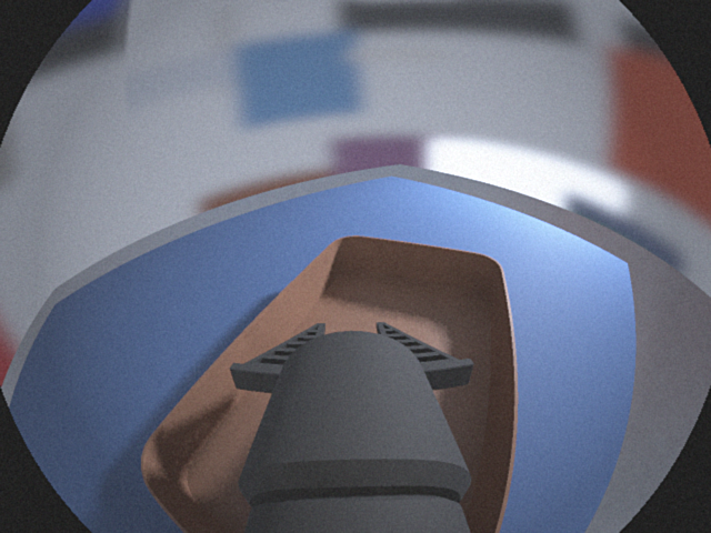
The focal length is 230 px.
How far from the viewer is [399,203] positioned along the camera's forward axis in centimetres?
52.2

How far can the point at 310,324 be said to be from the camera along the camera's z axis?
0.222 metres

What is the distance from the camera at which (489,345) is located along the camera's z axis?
0.178 meters

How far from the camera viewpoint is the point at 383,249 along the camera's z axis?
0.269 m

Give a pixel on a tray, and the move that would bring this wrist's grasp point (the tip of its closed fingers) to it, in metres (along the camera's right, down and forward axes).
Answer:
(353,298), offset (0.001, -0.007, 0.092)

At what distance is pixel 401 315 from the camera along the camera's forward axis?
0.223 metres

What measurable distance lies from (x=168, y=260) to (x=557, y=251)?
75.7 cm

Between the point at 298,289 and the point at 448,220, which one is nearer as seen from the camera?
the point at 298,289

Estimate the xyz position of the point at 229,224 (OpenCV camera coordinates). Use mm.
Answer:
(-307, -102, 505)

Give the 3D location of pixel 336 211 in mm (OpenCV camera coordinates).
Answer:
(-43, -121, 502)

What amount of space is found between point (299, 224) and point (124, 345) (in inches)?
14.91

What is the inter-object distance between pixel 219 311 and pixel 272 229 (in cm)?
23.9

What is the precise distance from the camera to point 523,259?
295 millimetres

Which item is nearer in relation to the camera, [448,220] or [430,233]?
[430,233]

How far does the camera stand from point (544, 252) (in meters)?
0.306

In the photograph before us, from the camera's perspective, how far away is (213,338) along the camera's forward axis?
21.0cm

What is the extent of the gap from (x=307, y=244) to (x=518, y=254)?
1.127ft

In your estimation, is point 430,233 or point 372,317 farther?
point 430,233
